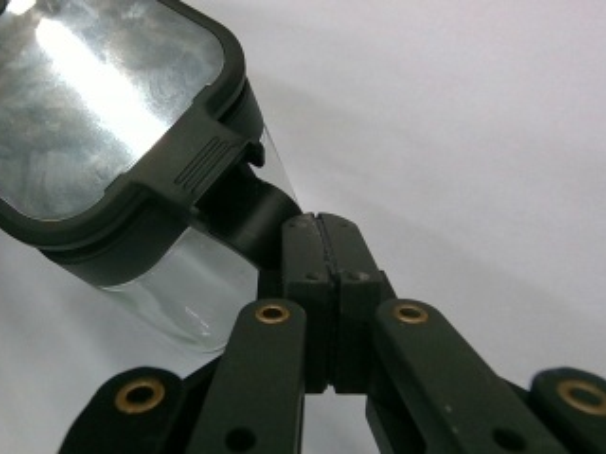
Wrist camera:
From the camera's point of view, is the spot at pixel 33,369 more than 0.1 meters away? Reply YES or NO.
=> YES
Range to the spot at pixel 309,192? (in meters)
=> 0.197
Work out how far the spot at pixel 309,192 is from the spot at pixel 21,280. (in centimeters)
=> 16.1
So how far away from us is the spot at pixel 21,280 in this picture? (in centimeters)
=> 21.3
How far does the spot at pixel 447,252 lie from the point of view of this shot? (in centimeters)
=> 16.3
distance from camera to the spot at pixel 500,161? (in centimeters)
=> 18.0
